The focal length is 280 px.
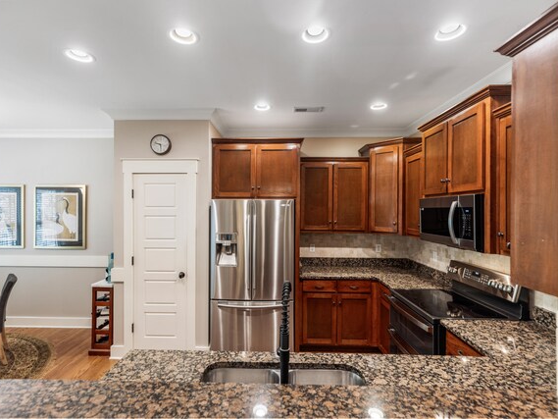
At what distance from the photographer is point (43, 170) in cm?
384

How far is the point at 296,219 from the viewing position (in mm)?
3059

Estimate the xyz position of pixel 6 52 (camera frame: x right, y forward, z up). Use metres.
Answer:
(-1.86, 1.85, 1.07)

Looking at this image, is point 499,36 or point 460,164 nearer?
point 499,36

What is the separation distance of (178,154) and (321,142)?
186cm

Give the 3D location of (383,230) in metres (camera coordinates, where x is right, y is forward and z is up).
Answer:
(1.21, 3.31, -0.24)

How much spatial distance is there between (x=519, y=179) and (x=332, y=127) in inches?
108

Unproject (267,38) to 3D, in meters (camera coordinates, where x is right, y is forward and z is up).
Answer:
(-0.08, 1.73, 1.05)

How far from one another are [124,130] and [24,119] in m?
1.52

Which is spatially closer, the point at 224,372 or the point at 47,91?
the point at 224,372

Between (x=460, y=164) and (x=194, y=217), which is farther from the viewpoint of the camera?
(x=194, y=217)

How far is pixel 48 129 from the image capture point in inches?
147

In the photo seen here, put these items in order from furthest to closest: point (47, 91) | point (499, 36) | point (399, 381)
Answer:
point (47, 91) > point (499, 36) > point (399, 381)

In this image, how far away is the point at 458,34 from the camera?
172 cm

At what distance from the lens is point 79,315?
385 cm

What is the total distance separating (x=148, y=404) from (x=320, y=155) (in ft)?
11.4

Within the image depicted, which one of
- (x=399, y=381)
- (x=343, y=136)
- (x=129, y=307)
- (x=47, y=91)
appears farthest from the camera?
(x=343, y=136)

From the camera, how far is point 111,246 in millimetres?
3852

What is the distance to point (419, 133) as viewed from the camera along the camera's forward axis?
3498mm

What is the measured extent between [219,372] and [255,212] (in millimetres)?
1884

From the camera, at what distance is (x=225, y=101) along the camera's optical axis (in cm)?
273

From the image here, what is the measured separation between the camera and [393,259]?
12.2ft

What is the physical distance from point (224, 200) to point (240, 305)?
1115 millimetres
